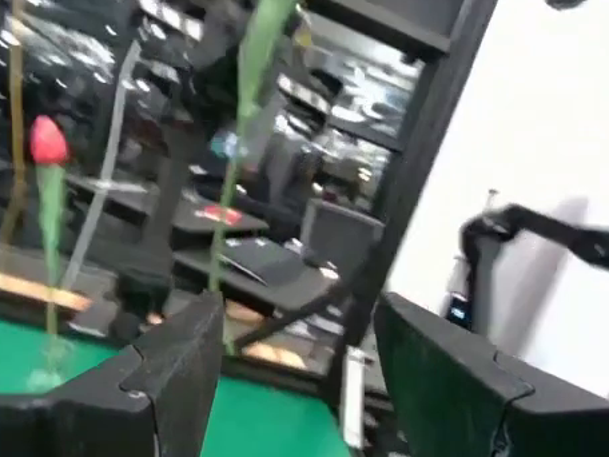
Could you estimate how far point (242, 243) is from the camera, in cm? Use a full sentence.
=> The z-distance from the camera to point (242, 243) is 127.9 centimeters.
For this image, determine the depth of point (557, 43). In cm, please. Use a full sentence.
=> The z-distance from the camera to point (557, 43) is 325.2 centimeters.
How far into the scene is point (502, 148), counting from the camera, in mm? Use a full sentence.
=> The distance between the lens and point (502, 148) is 3481 millimeters.
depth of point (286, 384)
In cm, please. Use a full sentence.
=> The distance between the lens and point (286, 384) is 73.0 centimeters.
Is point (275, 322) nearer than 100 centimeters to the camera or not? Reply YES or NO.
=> YES
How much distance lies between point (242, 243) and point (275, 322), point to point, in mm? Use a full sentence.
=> From point (242, 243) to point (275, 322) it is 600 millimeters.
